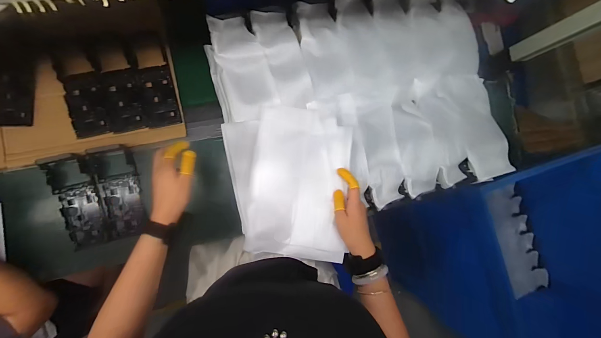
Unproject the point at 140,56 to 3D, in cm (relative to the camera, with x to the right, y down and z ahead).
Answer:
(-39.2, -27.6, 63.4)

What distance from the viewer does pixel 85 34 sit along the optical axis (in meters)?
0.595

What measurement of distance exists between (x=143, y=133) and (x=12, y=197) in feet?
1.120

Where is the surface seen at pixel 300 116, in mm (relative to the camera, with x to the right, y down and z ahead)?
(0, -101, 503)

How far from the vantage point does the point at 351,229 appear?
1.461ft

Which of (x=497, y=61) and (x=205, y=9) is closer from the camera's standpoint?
(x=205, y=9)

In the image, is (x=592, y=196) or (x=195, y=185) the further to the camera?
(x=592, y=196)

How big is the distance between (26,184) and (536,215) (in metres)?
1.998

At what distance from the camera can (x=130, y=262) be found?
15.83 inches

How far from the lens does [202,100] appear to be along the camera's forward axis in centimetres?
65.9

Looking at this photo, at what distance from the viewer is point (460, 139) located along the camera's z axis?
0.595 metres

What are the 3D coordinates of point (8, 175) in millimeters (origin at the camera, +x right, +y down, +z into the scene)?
(-693, 16, 616)

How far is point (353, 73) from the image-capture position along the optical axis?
1.785 feet

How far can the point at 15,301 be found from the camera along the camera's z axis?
0.550 meters

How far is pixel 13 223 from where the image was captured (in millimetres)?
615

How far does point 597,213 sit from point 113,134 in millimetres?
1685

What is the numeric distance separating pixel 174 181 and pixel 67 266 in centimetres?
49.0

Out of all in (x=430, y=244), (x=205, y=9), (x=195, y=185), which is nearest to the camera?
(x=205, y=9)

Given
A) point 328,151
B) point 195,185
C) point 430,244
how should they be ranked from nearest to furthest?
1. point 328,151
2. point 195,185
3. point 430,244

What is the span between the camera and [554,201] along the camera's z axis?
1.223 meters

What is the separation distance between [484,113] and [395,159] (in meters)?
0.248

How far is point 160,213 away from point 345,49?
0.476m
